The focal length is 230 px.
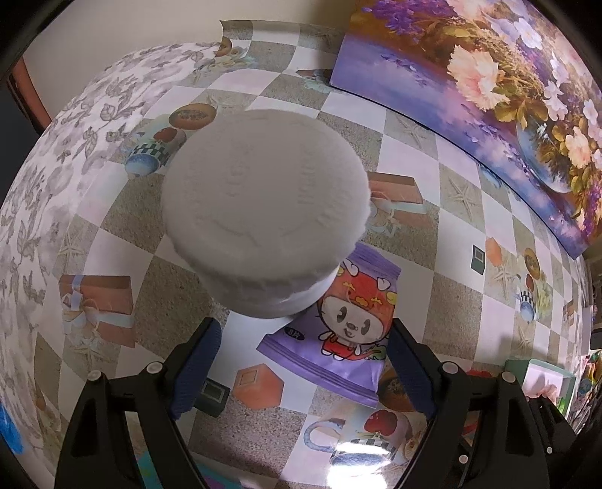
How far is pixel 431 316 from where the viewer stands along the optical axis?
0.148 meters

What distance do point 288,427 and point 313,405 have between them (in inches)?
0.88

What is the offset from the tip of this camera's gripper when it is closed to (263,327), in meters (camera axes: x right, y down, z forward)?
(-0.022, 0.007, 0.004)

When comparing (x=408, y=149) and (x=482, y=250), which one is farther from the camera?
(x=408, y=149)

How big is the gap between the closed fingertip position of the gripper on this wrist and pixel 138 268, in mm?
116

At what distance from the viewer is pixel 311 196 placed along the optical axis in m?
0.048

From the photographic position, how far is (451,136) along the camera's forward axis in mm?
203

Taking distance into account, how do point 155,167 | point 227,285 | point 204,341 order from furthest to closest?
1. point 155,167
2. point 204,341
3. point 227,285

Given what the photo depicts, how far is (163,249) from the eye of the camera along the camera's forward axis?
13.9 cm

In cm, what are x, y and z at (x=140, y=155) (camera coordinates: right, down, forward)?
(-14.5, -9.4, 15.8)

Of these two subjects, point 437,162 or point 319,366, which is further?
point 437,162

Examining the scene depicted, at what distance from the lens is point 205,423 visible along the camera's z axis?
0.110m

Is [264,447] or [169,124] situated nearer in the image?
[264,447]

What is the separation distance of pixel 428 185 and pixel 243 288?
0.203 meters

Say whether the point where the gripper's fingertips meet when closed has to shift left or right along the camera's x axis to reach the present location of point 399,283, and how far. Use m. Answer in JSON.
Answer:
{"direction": "right", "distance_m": 0.071}

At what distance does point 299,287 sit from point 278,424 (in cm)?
12.1

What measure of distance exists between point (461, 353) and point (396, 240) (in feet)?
0.361

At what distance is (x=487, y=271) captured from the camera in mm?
166

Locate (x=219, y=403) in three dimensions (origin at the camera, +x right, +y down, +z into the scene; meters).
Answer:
(-0.050, 0.090, 0.116)

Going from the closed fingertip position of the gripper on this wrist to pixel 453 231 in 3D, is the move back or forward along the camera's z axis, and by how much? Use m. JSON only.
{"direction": "forward", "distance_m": 0.041}

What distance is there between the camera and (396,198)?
0.566 feet

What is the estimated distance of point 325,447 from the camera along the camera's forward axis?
0.375 feet

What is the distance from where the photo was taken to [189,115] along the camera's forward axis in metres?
0.176

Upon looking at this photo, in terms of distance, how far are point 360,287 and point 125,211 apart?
0.178 meters

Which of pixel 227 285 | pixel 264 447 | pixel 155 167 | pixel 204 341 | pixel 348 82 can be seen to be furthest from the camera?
pixel 348 82

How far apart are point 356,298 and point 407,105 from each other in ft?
0.766

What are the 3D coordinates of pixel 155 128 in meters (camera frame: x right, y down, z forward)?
(-0.143, -0.129, 0.168)
